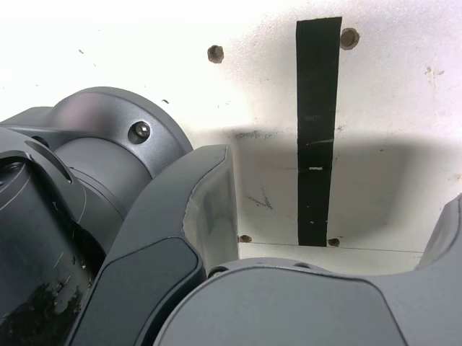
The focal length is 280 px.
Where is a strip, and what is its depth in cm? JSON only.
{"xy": [318, 35], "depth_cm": 13.0}
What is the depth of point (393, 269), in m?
0.206
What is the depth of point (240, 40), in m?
0.138
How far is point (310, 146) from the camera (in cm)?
16.2
